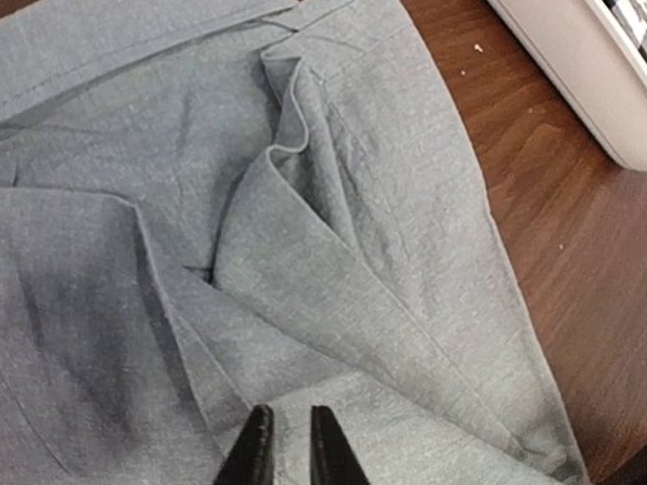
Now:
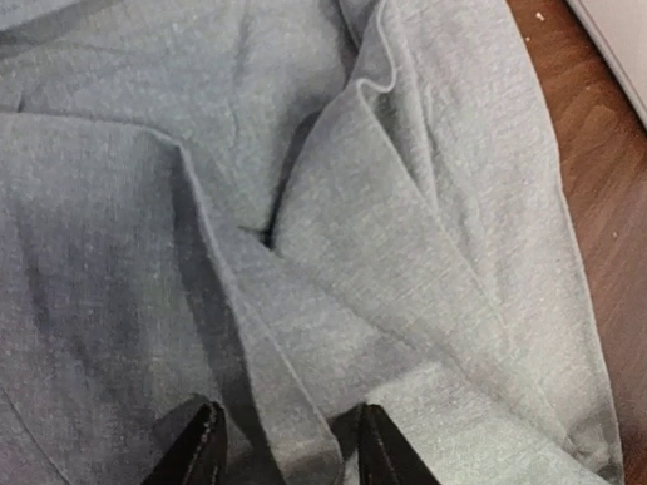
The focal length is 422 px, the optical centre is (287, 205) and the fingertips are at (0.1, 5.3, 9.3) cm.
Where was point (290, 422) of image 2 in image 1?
[224, 410]
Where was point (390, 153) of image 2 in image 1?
[299, 203]
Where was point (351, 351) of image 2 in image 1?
[280, 361]
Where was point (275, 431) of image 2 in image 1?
[212, 418]
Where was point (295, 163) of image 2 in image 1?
[226, 215]
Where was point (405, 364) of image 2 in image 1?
[327, 372]
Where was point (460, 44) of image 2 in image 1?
[379, 95]
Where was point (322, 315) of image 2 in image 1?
[249, 331]
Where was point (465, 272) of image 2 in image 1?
[385, 294]
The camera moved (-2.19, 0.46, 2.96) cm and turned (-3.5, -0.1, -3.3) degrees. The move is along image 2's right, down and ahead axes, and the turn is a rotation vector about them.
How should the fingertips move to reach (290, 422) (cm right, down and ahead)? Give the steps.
In image 1: (224, 410)
Lens distortion: too large to triangulate
Depth ≈ 8.9 cm
Right of the camera ≈ 0.1 cm
Down from the camera ≈ 5.0 cm
Offset = (right, down, depth) - fingertips = (0.1, 5.0, 8.9) - (0.1, 5.3, 9.3) = (0.0, -0.3, -0.4) cm
Would closing now pinch that exact spot? yes
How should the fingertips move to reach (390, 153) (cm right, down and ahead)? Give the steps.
In image 1: (299, 203)
Lens distortion: small
With the camera's turn undone = (299, 203) rotated by (3.5, 0.1, 3.3) degrees = (301, 178)
Disparity in x = 301 - 390 = -89 px
Pixels from centre = 301 - 287 = 14 px
Depth = (focal length · move right - pixels from centre · move ahead) / disparity = (422 · (-2.19) - 14 · 2.96) / (-89) = (-924.18 - 41.44) / (-89) = -965.62 / (-89) = 10.8 cm
Right of the camera = (x - centre x) · depth / focal length = (390 - 287) · 10.8 / 422 = 2.6 cm
Down from the camera = (y - centre y) · depth / focal length = (153 - 205) · 10.8 / 422 = -1.3 cm
Offset = (right, down, depth) - fingertips = (2.6, -1.3, 10.8) - (0.1, 5.3, 9.3) = (2.5, -6.6, 1.5) cm
Would closing now pinch that exact spot? no
